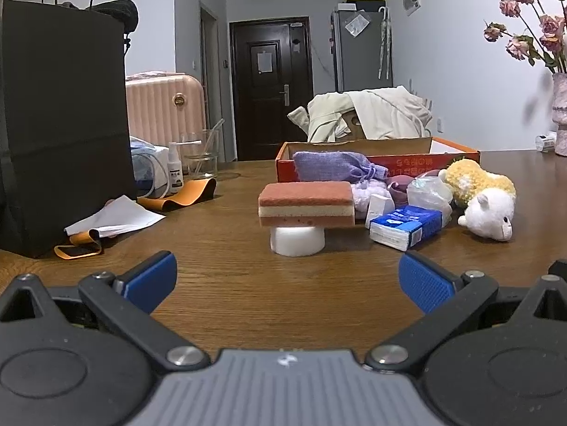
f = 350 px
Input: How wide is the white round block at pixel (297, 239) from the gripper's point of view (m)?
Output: 0.031 meters
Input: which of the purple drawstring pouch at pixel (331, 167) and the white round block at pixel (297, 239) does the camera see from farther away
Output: the purple drawstring pouch
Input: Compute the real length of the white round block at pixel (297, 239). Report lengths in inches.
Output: 2.3 inches
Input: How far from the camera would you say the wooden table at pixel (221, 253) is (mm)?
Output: 369 millimeters
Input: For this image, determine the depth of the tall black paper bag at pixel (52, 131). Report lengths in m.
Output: 0.377 meters
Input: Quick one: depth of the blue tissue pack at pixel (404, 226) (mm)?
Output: 345 millimeters
